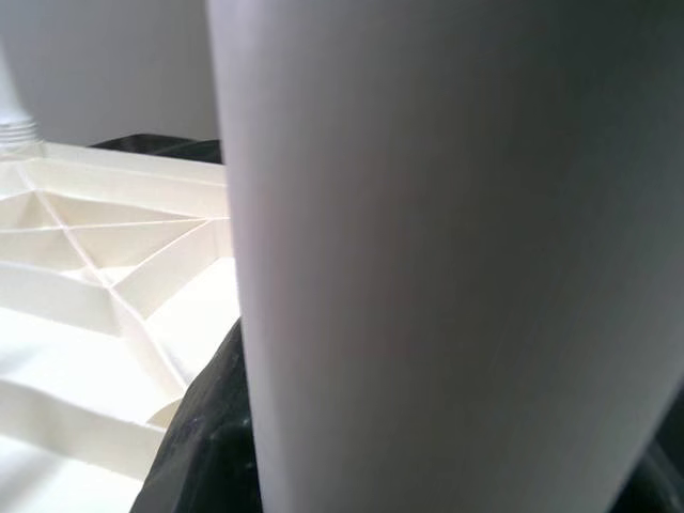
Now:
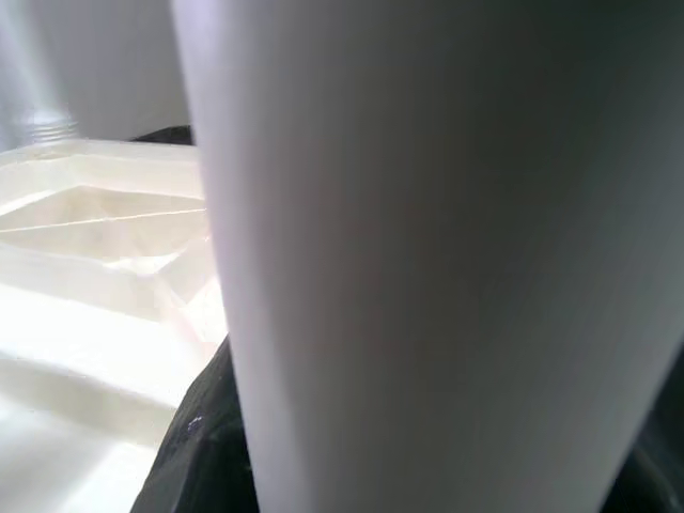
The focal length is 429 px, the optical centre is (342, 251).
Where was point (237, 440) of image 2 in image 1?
on the gripper
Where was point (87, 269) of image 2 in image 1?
[40, 279]
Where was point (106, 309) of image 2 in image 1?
[58, 321]
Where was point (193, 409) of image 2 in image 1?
on the gripper
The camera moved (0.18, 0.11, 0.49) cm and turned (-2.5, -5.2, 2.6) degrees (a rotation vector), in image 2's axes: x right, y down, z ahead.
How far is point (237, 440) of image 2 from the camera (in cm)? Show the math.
Match in image 1: it moves with the camera, so can't triangulate
Depth by eye ~ 6.0 cm
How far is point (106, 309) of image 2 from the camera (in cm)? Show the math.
Match in image 1: (58, 321)
Lens distortion: small
Without the rotation = (58, 321) rotated by (2.5, 5.2, -2.6) degrees = (115, 310)
Parallax in x = 115 - 106 = 9 px, too small to triangulate
Depth by eye ~ 21.3 cm
